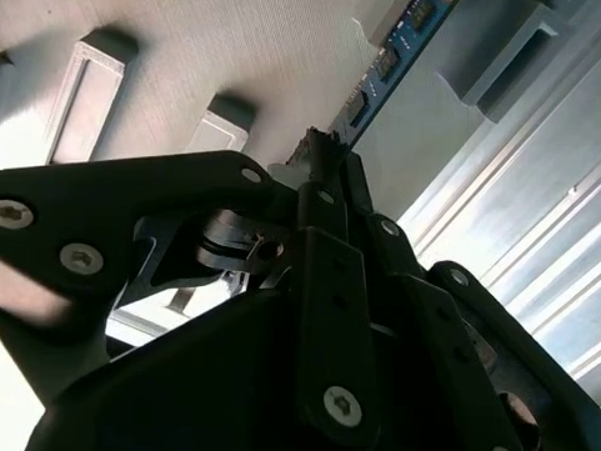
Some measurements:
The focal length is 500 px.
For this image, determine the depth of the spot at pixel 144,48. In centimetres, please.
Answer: 17 centimetres
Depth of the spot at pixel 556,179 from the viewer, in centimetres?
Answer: 20 centimetres
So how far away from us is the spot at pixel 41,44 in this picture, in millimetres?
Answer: 170 millimetres
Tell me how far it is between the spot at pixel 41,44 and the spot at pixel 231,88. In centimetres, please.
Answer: 7 centimetres
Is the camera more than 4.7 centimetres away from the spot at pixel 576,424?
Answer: yes
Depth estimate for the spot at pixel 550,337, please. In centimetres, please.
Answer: 25 centimetres
